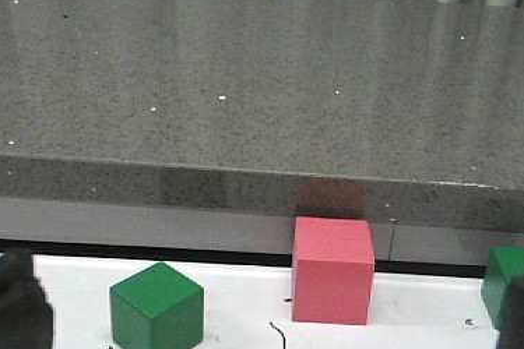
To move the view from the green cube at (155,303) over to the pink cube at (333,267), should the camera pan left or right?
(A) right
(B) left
A
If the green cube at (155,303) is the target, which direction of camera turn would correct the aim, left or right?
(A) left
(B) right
A
